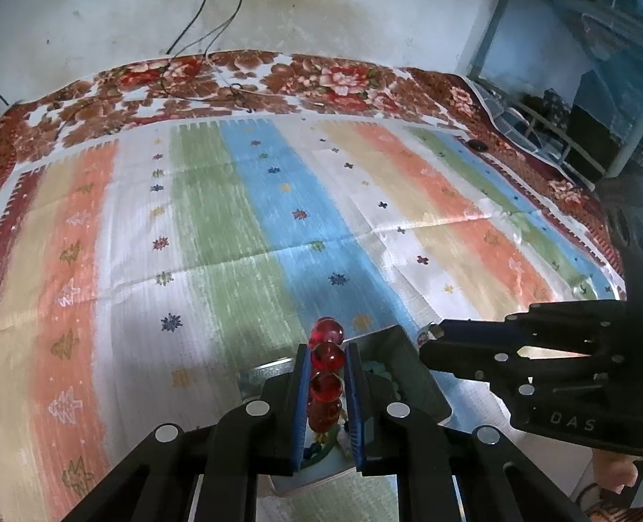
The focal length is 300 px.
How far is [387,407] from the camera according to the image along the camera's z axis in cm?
7.6

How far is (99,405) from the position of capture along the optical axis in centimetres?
18.2

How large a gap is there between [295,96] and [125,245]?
0.656 meters

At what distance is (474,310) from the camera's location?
0.345m

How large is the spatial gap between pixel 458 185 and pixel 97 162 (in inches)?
28.79

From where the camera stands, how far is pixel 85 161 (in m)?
0.405

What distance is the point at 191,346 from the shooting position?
248 millimetres

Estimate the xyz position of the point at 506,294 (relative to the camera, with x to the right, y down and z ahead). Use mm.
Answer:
(276, 46, 378)

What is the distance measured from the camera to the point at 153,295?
0.891 feet

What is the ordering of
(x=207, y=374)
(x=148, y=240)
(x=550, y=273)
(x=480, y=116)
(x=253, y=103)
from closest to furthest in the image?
(x=207, y=374) < (x=148, y=240) < (x=550, y=273) < (x=253, y=103) < (x=480, y=116)

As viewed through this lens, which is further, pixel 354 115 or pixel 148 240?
pixel 354 115

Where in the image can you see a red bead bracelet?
(325, 373)

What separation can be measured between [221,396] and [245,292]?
0.368 feet

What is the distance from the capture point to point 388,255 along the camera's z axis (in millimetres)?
380

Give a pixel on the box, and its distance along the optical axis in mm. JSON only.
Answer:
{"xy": [410, 373], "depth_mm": 228}

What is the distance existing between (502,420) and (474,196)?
47.0cm

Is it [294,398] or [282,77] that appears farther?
[282,77]

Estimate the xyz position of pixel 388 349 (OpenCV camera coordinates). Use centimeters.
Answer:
(6.0, 7.8, 24.9)

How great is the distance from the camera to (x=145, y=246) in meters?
0.312

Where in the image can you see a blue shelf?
(586, 86)
